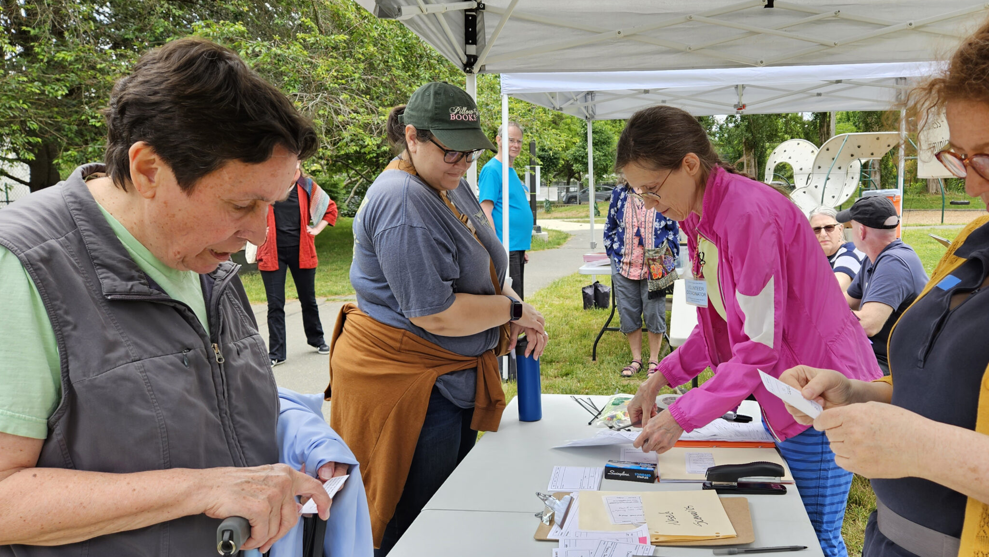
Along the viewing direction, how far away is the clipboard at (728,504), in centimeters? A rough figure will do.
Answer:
about 118 cm
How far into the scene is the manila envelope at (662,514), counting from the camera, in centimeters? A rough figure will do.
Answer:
about 114 cm
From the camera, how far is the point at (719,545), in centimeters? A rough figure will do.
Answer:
about 107 cm
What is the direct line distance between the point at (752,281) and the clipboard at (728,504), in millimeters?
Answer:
about 331 mm
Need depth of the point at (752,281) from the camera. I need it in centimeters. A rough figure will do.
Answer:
about 122 cm
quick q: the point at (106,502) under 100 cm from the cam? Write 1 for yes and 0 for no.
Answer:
1
